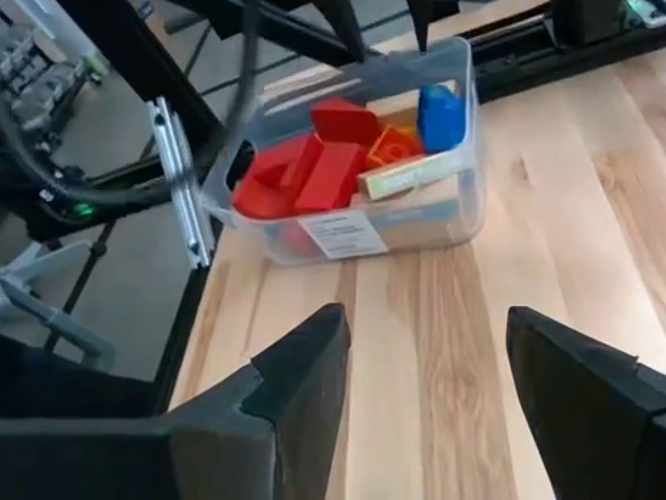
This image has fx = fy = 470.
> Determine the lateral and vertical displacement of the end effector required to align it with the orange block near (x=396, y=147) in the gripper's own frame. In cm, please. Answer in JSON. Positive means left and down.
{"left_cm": 0.4, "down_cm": -0.2}
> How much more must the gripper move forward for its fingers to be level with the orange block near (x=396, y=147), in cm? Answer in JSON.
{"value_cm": 24.6}
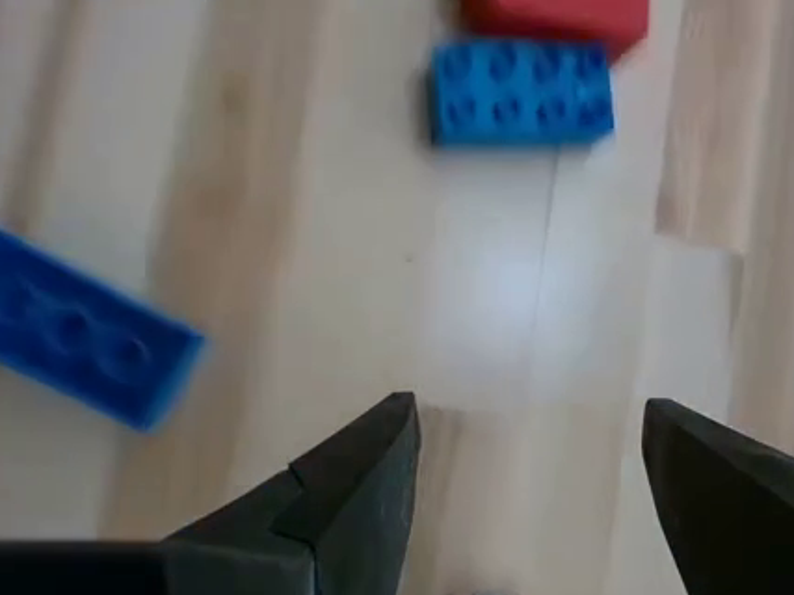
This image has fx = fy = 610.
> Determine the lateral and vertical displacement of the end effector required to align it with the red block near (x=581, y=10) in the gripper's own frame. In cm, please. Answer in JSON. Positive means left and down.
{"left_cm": -2.3, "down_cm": -8.2}
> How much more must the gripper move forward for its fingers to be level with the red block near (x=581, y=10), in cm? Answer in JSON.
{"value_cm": 13.6}
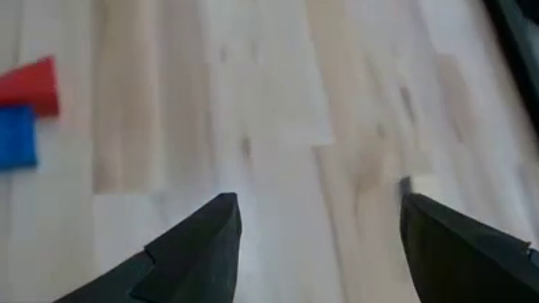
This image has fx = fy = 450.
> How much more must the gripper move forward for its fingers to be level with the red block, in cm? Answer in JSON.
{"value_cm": 15.1}
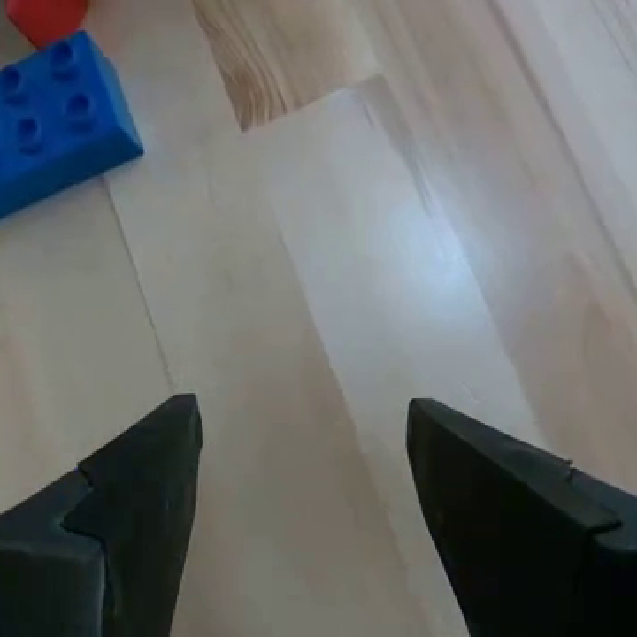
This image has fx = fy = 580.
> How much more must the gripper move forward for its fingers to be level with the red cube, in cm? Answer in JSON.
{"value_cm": 9.8}
